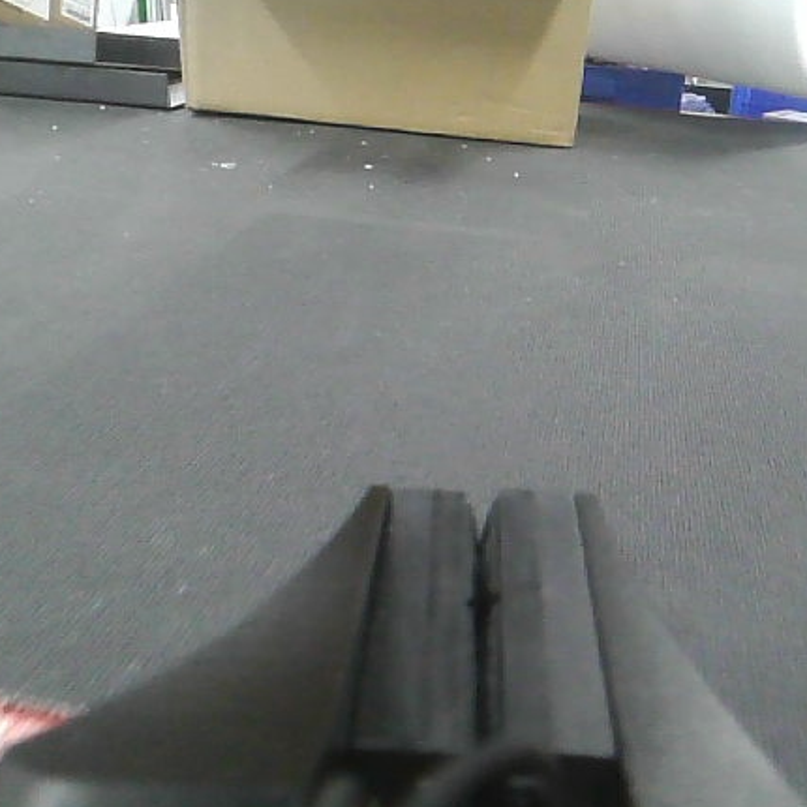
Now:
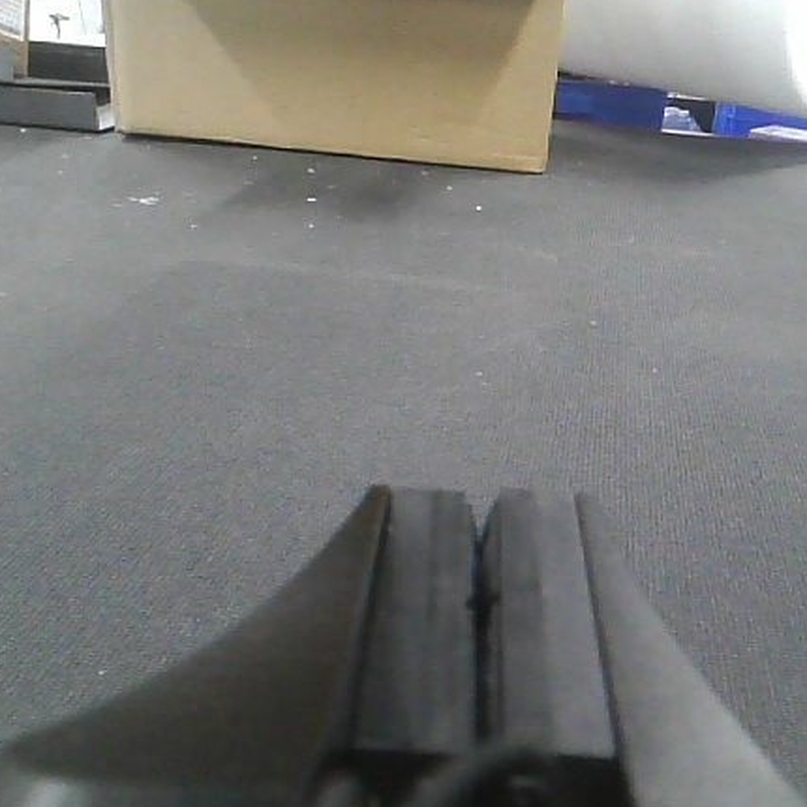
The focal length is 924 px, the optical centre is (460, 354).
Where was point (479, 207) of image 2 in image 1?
[517, 174]
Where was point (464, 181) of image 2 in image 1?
[501, 153]
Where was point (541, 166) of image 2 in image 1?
[570, 141]
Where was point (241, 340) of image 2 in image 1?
[327, 272]
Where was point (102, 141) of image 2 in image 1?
[174, 117]
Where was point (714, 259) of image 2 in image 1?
[727, 218]
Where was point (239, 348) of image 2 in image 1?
[327, 277]
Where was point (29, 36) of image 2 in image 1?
[96, 23]
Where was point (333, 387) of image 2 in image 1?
[408, 305]
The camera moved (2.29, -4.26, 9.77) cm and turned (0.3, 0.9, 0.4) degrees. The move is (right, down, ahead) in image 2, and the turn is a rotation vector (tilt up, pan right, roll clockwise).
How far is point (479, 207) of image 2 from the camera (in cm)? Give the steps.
In image 1: (517, 174)
Lens distortion: small
Corrected for the turn = (517, 174) rotated by (-0.3, -0.9, -0.4) degrees = (501, 179)
Disparity in y = 179 - 207 = -28 px
Pixels from centre = 179 - 354 = -175 px
Depth = (focal length × move down - pixels from centre × move ahead) / disparity = (924 × (-4.26) - (-175) × 9.77) / (-28) = (-3936.24 - (-1709.75)) / (-28) = -2226.49 / (-28) = 79.5 cm
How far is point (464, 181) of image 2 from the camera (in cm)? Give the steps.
In image 1: (501, 153)
Lens distortion: small
Corrected for the turn = (501, 153) rotated by (-0.3, -0.9, -0.4) degrees = (485, 158)
Disparity in y = 158 - 181 = -23 px
Pixels from centre = 158 - 354 = -196 px
Depth = (focal length × move down - pixels from centre × move ahead) / disparity = (924 × (-4.26) - (-196) × 9.77) / (-23) = (-3936.24 - (-1914.92)) / (-23) = -2021.32 / (-23) = 87.9 cm
